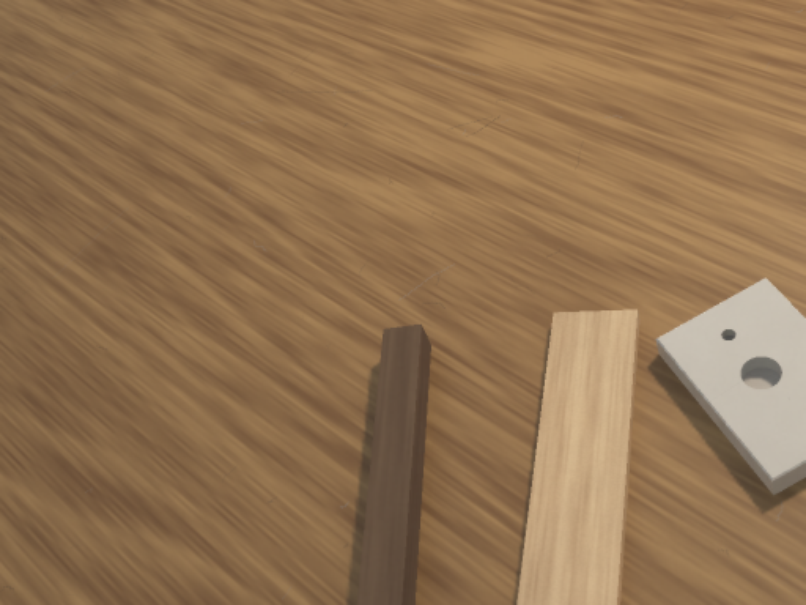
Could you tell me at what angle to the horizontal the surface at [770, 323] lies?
Approximately 0 degrees.
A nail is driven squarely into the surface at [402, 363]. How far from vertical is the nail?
Approximately 0 degrees.
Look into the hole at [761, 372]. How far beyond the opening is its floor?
Approximately 0.2 inches.
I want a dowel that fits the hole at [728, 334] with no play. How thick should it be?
Approximately 0.2 inches.
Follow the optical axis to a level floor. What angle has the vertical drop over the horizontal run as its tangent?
Approximately 48 degrees.
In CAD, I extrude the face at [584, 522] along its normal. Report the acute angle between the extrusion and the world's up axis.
Approximately 0 degrees.
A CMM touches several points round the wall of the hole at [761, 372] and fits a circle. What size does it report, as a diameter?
Approximately 0.5 inches.
